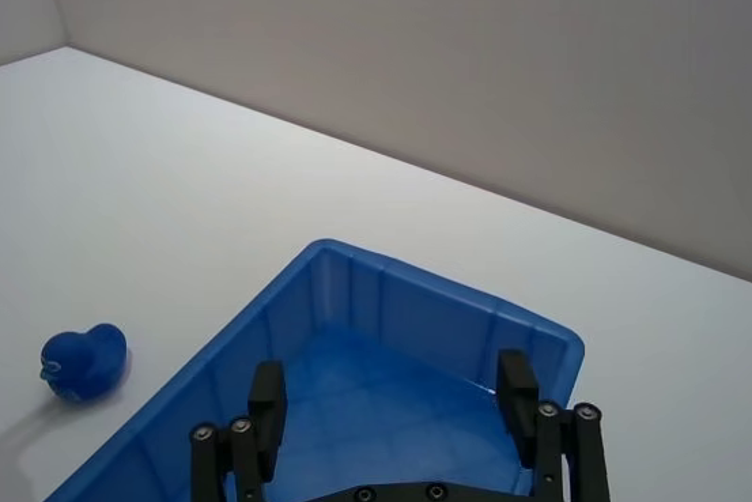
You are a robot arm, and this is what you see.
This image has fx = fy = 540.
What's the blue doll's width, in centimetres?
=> around 5 cm
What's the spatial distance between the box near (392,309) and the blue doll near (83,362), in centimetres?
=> around 19 cm
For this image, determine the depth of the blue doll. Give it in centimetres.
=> around 32 cm
